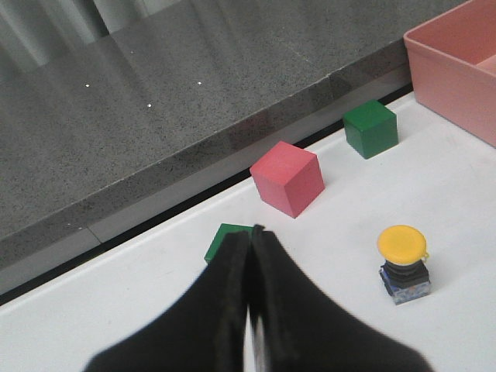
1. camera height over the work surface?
0.360 m.
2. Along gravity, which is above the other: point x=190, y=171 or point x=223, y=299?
Point x=223, y=299.
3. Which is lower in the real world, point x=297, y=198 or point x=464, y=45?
Point x=297, y=198.
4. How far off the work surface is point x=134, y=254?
0.000 m.
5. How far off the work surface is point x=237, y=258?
0.280 m.
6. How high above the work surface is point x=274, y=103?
0.096 m.
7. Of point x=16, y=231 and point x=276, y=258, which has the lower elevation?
Point x=16, y=231.
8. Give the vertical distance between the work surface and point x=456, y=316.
0.000 m.
